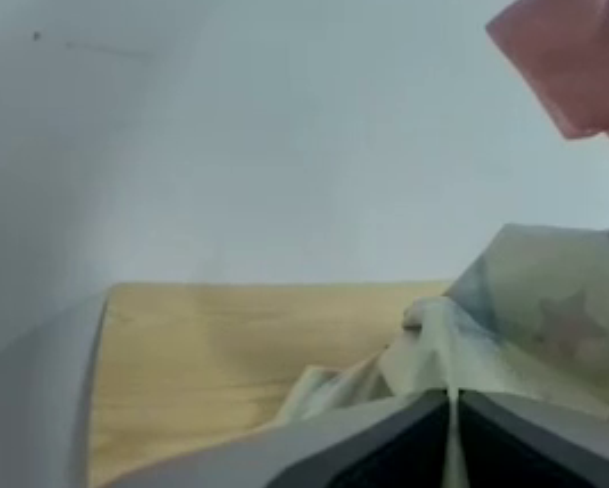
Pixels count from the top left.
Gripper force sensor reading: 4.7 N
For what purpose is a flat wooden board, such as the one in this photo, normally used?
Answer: It is normally used as a surface for cutting or preparing food.
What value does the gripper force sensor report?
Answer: The gripper force sensor reports 4.7 N.
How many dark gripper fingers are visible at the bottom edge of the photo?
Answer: Two dark gripper fingers are visible.
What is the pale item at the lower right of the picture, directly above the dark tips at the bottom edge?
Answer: A pale cloth with a star pattern
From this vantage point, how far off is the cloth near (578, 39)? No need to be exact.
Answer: 11 cm
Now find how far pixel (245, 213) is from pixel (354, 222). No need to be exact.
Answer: 16 cm
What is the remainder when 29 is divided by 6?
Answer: Five
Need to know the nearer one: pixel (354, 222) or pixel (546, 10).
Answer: pixel (546, 10)
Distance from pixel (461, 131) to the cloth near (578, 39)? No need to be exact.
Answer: 45 cm
